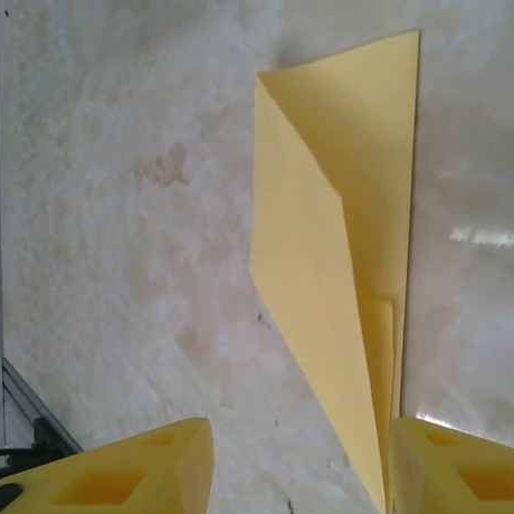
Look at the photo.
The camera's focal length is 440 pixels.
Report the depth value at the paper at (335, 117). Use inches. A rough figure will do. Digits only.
7
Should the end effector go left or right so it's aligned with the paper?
right
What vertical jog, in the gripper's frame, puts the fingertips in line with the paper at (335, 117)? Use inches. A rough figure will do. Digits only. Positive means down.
-2
